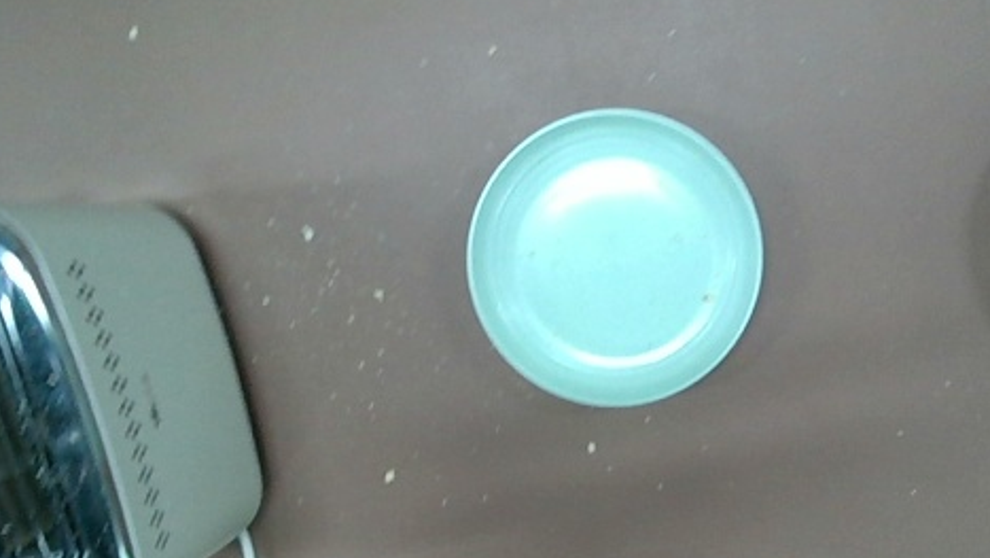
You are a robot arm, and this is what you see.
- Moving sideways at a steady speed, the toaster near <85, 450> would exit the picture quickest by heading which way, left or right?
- left
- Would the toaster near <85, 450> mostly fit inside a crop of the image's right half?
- no
